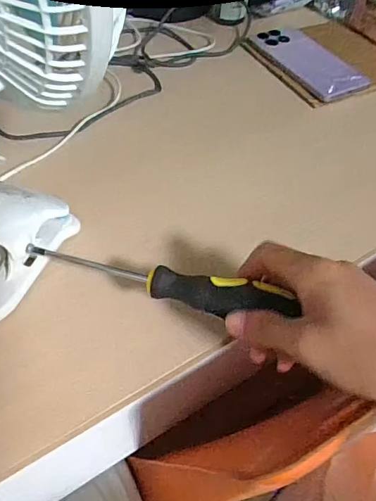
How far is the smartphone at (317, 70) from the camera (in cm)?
55.6
